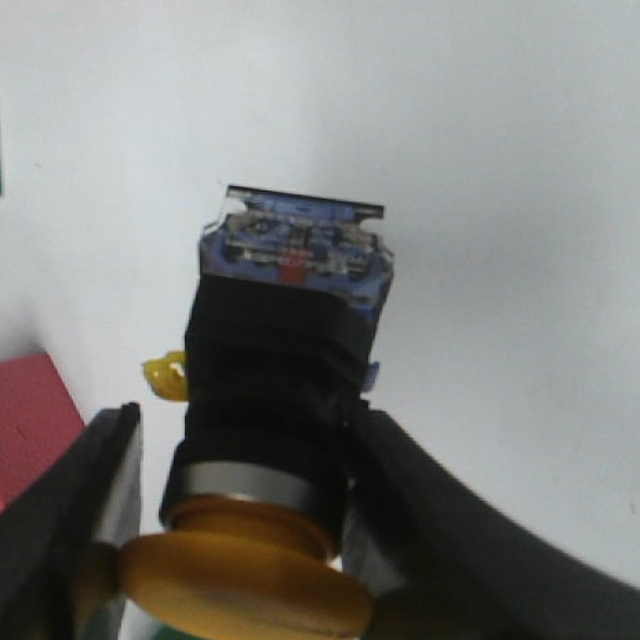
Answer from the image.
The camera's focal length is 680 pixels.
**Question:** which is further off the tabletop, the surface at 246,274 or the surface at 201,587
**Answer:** It's the surface at 201,587.

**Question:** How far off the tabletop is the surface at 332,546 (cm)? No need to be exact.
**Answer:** Its height is 14 centimeters.

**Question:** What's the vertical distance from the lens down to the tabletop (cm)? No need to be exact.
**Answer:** It's 23 centimeters up.

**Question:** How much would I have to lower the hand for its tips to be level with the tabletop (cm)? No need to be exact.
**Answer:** The tips are 12 centimeters up.

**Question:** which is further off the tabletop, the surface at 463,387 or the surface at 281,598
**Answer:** The surface at 281,598 is higher.

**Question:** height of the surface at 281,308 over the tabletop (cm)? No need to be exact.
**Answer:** It's 12 centimeters up.

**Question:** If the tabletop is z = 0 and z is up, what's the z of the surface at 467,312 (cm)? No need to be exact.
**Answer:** Its height is 0 centimeters.

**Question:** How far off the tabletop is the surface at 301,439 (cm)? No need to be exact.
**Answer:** It's 13 centimeters up.

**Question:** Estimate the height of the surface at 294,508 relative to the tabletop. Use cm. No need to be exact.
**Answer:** Its height is 14 centimeters.

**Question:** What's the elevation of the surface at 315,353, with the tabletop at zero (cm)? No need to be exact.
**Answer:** It's 13 centimeters up.

